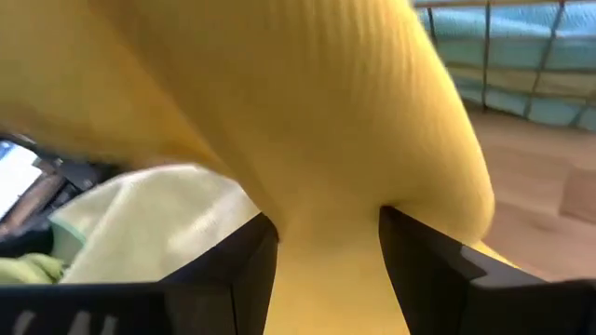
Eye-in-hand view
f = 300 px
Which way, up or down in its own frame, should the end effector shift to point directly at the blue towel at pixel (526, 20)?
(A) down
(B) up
B
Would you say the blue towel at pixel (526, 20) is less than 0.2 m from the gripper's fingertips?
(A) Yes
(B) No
A
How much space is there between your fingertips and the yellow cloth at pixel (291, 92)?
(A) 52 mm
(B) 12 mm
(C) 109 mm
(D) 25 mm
A
